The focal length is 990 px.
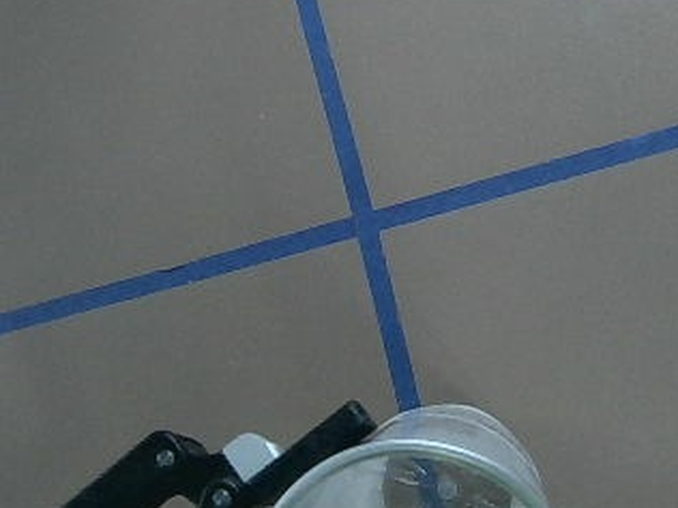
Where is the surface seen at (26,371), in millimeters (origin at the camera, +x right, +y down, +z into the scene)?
(-152, 57, 484)

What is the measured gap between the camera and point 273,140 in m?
0.473

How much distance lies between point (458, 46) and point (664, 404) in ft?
0.604

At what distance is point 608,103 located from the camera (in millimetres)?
442

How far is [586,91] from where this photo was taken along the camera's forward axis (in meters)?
0.445

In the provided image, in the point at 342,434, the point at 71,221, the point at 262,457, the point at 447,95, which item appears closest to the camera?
the point at 262,457

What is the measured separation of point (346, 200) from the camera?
0.462m

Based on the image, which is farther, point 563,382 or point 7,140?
point 7,140

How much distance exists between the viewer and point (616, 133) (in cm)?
43.9

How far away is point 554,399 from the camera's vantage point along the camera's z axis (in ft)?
1.408

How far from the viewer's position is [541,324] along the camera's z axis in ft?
1.426

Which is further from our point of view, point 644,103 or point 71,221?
point 71,221

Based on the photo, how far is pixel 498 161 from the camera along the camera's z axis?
44.9 cm

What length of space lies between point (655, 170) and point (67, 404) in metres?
0.293

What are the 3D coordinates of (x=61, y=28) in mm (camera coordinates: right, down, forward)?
(-142, -115, 506)

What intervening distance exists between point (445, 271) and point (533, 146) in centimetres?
6.9

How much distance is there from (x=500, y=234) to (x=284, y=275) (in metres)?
0.101

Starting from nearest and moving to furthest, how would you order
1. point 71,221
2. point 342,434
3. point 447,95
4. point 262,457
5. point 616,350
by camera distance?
point 262,457
point 342,434
point 616,350
point 447,95
point 71,221

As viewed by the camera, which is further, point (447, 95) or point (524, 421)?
point (447, 95)

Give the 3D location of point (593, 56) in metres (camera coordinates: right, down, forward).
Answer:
(0.114, -0.089, 0.446)

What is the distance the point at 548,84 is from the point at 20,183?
0.263 m

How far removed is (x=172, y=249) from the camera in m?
0.477

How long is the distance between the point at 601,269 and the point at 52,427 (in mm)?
267
